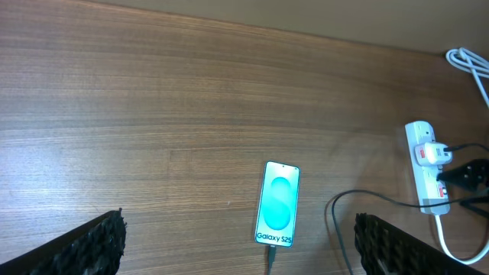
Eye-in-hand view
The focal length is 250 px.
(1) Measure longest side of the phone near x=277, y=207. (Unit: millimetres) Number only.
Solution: 145
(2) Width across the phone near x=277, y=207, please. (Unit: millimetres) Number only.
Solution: 71
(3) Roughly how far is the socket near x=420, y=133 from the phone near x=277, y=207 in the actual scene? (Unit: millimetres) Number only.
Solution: 384
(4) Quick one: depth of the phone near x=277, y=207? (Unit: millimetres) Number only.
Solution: 448
